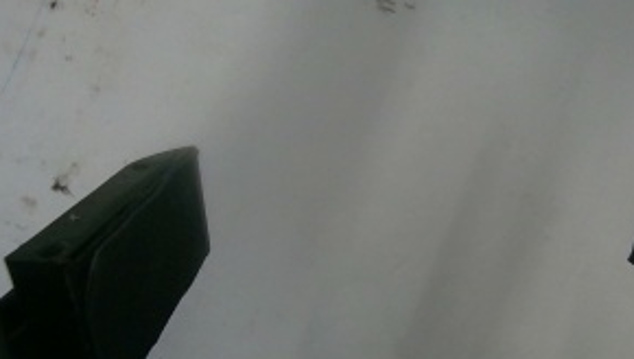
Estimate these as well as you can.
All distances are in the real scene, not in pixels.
Q1. What distance is there between pixel x=337, y=125 and pixel x=353, y=283?
A1. About 57 mm apart.

Q2. Tell me how far into the scene pixel x=337, y=125 sits, measured from the camera.
A2. About 176 mm from the camera.

Q3. So how far away from us is pixel x=224, y=327 in this picture?
A3. 176 mm, roughly.

